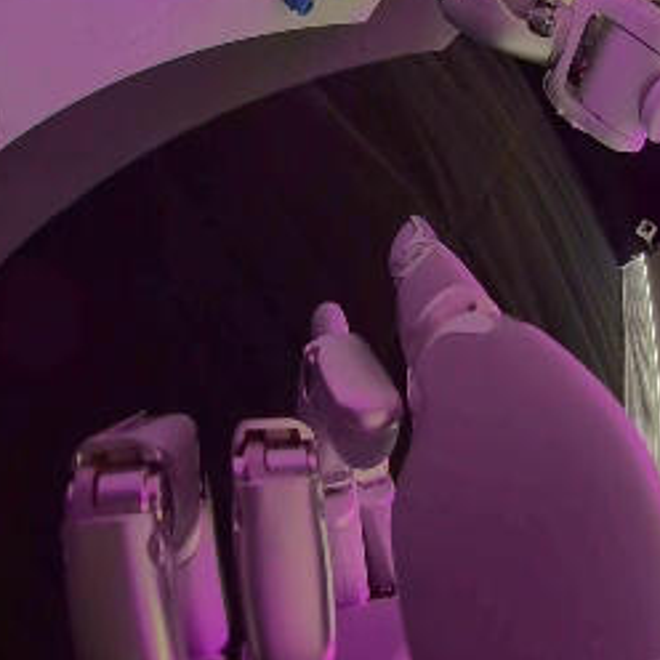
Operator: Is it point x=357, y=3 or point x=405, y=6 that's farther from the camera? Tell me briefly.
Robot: That would be point x=405, y=6.
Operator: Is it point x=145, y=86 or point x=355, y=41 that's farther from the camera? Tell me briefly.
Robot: That would be point x=355, y=41.
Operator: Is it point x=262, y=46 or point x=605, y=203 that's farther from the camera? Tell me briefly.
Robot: That would be point x=605, y=203.
